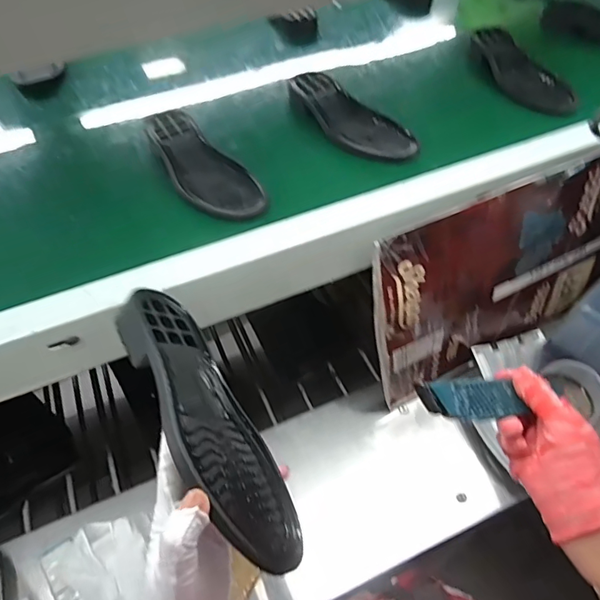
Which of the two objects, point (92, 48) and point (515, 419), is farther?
point (92, 48)

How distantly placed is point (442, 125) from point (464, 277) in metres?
0.206

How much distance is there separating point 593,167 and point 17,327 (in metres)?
0.668

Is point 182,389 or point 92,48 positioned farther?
point 92,48

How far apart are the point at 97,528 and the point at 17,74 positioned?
70.2cm

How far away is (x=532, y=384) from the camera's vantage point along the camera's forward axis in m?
0.418

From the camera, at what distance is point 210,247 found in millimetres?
509

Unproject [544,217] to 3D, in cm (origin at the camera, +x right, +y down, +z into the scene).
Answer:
(31.0, -10.4, 60.7)

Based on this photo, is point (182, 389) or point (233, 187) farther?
point (233, 187)

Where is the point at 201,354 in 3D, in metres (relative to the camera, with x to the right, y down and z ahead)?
(-0.079, 0.044, 0.385)

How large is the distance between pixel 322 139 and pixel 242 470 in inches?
17.46

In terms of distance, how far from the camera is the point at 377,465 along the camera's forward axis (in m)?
0.710

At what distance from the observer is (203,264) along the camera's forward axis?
500 millimetres

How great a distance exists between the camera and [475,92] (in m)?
0.691

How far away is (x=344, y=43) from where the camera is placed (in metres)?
0.827

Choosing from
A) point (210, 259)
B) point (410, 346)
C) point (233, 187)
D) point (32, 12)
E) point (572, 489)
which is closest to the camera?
point (572, 489)

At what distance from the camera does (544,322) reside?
80.3 centimetres

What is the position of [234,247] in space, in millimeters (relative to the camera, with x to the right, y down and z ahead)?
(-70, -57, 511)

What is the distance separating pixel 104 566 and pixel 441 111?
0.744 meters

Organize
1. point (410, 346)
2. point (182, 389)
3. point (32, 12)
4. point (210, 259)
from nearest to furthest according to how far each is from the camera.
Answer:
1. point (182, 389)
2. point (210, 259)
3. point (410, 346)
4. point (32, 12)

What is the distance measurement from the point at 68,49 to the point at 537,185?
752 mm

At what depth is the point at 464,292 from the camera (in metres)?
0.635

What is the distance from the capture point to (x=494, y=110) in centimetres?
65.4
